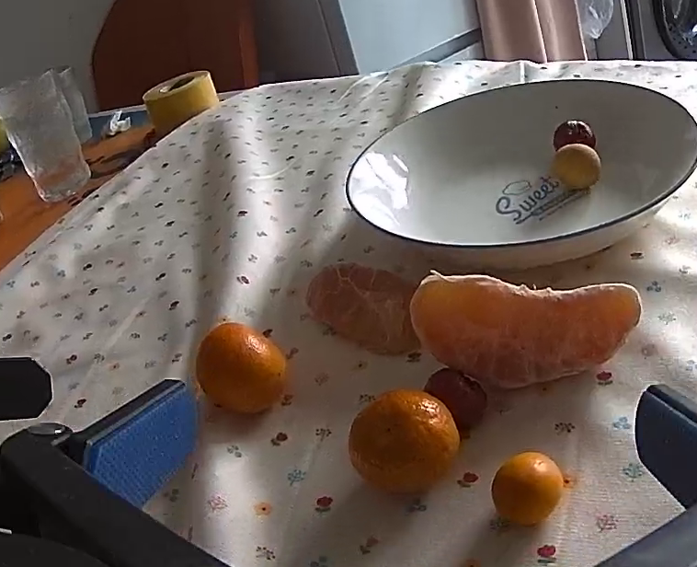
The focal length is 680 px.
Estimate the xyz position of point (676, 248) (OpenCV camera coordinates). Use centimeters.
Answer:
(16.6, -1.6, 32.0)

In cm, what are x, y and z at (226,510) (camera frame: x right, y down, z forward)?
(-4.9, 9.1, 26.1)

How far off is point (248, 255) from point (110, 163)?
37.6 centimetres

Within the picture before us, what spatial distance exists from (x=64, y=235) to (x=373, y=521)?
40.1 centimetres

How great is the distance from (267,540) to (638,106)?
1.086 ft

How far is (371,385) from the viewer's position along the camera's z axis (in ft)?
1.02

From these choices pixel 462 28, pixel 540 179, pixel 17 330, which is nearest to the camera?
pixel 540 179

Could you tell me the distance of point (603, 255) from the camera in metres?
0.33

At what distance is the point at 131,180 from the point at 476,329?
1.436 ft

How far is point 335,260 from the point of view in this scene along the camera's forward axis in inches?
15.85

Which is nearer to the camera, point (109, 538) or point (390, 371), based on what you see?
point (109, 538)

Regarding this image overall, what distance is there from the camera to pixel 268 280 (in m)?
0.41

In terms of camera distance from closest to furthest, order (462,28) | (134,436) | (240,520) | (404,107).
(134,436), (240,520), (404,107), (462,28)

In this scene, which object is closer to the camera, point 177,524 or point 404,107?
point 177,524

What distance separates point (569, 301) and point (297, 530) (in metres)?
0.14

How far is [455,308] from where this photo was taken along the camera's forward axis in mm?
265

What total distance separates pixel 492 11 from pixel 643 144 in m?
1.04

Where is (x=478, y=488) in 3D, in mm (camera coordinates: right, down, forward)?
(47, 77, 244)

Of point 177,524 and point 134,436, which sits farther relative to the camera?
point 177,524

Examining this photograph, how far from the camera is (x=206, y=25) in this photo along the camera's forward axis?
1.25 metres

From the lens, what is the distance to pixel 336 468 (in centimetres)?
27.4

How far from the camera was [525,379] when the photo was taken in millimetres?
273

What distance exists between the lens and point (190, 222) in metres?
0.51
